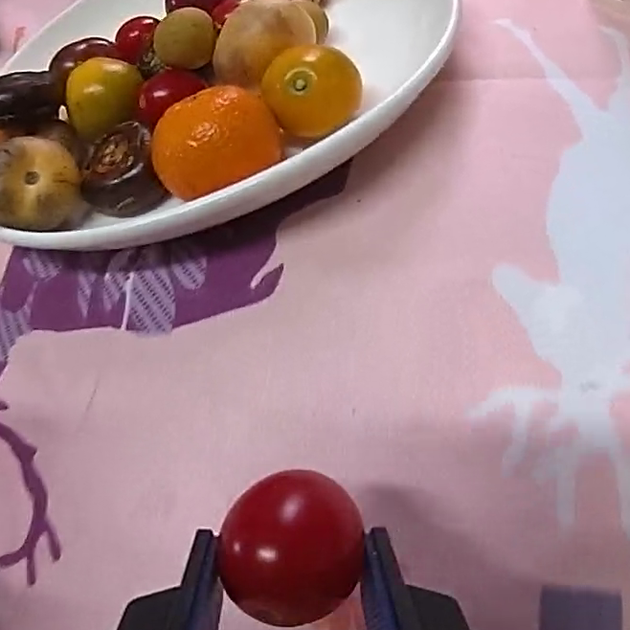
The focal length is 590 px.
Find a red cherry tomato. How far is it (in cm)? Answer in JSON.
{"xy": [289, 544], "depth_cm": 10.7}
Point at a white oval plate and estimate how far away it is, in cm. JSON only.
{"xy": [395, 4], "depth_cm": 23.9}
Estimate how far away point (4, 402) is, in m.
0.21
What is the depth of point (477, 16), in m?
0.23
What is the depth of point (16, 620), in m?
0.17
